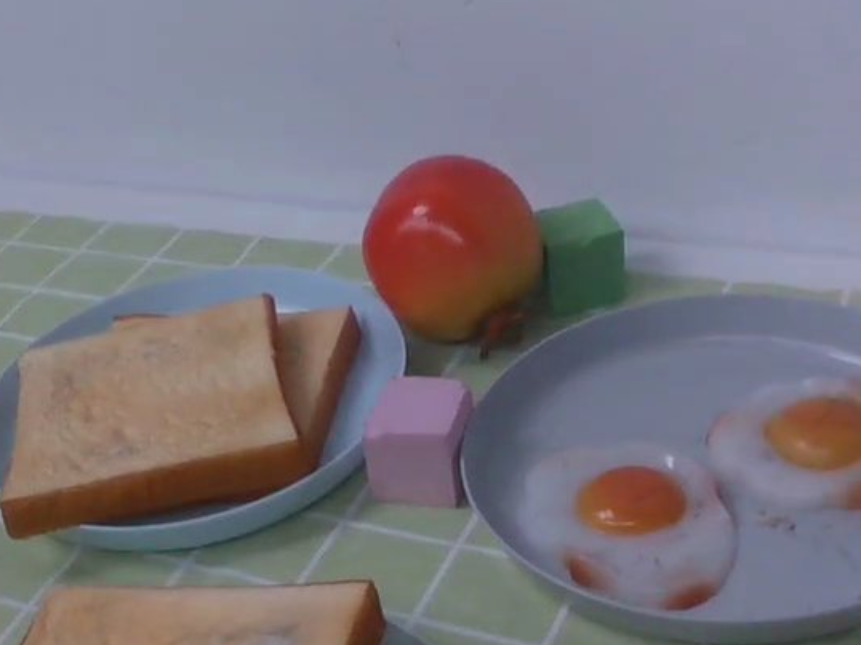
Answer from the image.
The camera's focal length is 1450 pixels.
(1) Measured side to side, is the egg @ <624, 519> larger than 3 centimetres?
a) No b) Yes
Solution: b
